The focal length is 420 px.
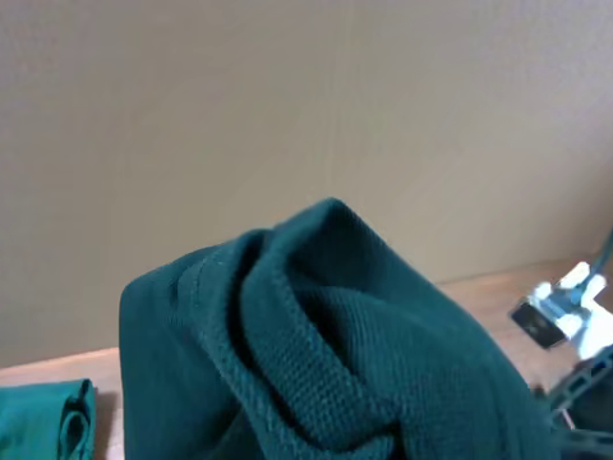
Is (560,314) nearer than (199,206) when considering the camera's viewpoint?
Yes

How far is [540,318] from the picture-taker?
320 mm

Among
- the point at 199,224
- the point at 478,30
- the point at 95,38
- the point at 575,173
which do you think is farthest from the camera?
the point at 575,173

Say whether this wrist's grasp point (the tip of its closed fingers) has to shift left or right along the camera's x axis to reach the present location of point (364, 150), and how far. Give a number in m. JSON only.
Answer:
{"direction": "right", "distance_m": 0.071}

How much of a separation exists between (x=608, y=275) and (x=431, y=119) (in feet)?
1.634

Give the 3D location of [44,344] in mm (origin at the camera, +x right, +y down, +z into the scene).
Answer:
(-368, 160, 575)

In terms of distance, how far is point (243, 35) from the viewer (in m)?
0.386

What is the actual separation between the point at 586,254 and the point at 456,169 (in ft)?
1.312

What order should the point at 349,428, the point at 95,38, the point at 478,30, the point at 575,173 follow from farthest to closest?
the point at 575,173
the point at 478,30
the point at 95,38
the point at 349,428

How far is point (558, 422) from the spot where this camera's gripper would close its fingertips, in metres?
0.230

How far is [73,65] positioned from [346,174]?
0.307m

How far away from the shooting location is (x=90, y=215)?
46.6cm

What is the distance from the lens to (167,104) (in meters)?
0.409

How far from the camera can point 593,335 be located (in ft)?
0.970

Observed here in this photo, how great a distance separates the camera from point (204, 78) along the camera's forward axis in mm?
402

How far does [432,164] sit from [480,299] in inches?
10.99

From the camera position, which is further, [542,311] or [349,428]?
[542,311]

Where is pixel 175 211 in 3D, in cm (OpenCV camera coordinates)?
(-15.5, -2.2, 48.9)

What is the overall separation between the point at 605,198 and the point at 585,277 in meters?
0.459

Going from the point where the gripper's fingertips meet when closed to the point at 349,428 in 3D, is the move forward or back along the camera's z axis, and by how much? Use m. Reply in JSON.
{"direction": "back", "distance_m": 0.033}

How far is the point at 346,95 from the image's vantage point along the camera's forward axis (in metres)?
0.449

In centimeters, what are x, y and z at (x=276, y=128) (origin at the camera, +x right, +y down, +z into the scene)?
(-3.3, -11.1, 45.3)

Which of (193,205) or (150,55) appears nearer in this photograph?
(150,55)

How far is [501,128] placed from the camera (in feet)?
1.734

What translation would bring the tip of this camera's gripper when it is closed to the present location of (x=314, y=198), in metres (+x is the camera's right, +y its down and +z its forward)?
(0.012, -0.073, 0.432)

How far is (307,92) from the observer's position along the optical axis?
1.430 feet

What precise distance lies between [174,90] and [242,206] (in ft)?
0.520
